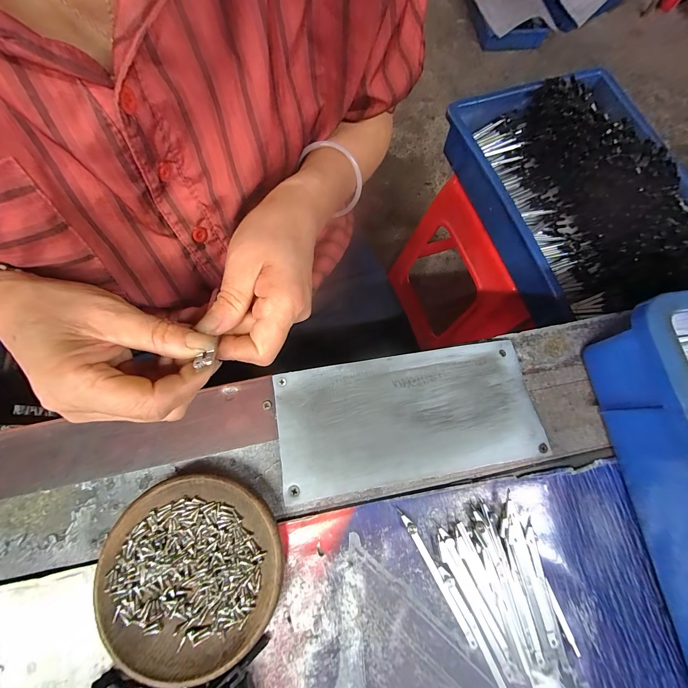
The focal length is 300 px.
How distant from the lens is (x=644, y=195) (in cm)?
39.1

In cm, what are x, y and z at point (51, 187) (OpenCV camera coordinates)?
(-17.8, -9.5, 18.2)

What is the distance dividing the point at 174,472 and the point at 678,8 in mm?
2296

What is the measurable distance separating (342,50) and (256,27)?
0.069 m

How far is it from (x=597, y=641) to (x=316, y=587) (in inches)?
7.68

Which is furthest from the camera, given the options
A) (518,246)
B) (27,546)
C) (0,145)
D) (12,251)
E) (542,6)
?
(542,6)

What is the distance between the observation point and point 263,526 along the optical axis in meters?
0.203

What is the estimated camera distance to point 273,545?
19.8 centimetres

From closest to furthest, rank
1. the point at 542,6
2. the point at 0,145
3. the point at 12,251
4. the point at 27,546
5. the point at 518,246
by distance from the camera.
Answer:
1. the point at 0,145
2. the point at 12,251
3. the point at 27,546
4. the point at 518,246
5. the point at 542,6

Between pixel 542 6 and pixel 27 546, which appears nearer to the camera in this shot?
pixel 27 546

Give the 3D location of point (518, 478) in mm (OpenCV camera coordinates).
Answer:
(133, 103, 227)

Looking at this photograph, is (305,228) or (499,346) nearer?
(305,228)

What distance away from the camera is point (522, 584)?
0.206m

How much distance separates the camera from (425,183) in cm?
108.2

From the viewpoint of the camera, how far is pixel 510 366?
243 mm

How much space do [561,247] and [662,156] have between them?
0.460ft

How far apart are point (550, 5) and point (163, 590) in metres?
2.045

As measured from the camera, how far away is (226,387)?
9.31 inches

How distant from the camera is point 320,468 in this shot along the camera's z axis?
220 millimetres

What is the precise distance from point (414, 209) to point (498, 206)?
2.315 ft

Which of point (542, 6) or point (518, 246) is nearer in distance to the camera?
point (518, 246)

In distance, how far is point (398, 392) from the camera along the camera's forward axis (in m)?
0.237

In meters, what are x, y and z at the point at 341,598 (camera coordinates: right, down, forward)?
(-0.002, 0.173, 0.203)
